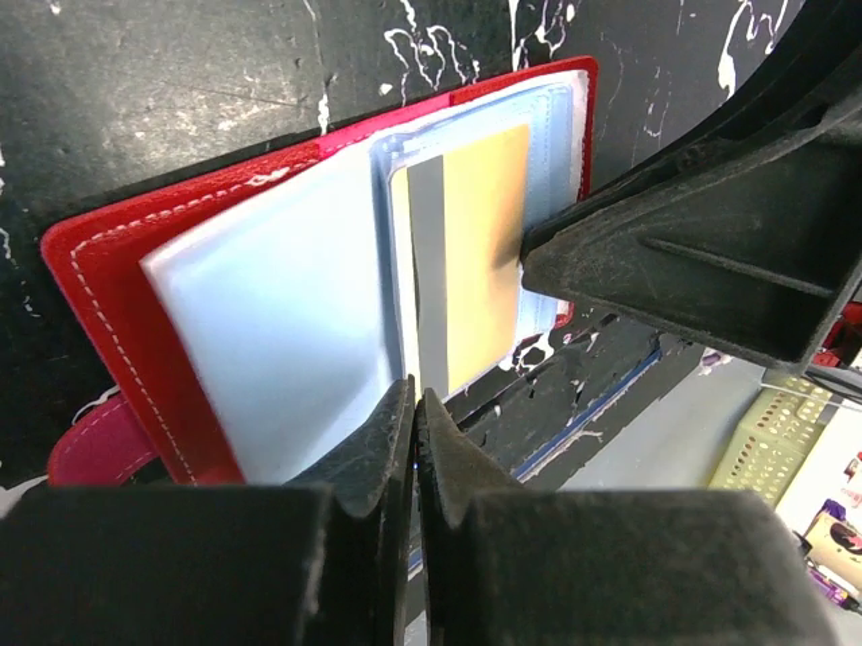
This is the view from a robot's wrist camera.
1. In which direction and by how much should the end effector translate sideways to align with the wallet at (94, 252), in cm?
left: 6.0 centimeters
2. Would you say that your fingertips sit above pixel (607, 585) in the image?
yes
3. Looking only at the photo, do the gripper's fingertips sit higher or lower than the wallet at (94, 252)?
lower
